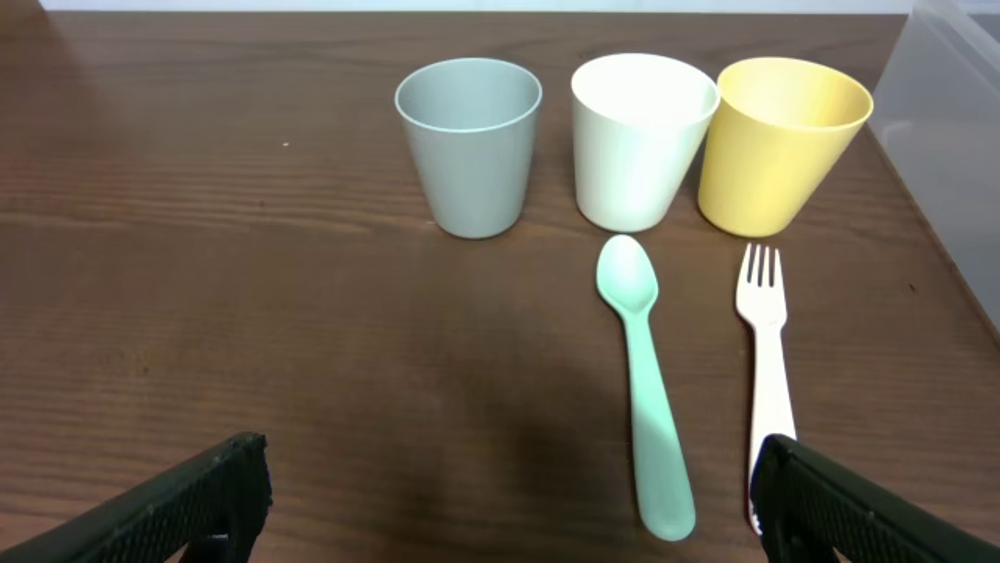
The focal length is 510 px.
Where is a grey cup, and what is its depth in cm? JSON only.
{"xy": [467, 144], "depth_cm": 24.8}
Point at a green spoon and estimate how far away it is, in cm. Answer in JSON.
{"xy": [649, 390], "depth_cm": 23.4}
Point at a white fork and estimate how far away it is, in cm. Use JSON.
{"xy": [764, 368], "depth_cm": 24.4}
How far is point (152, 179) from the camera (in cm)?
35.9
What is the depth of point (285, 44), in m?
0.50
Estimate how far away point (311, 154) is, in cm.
37.7
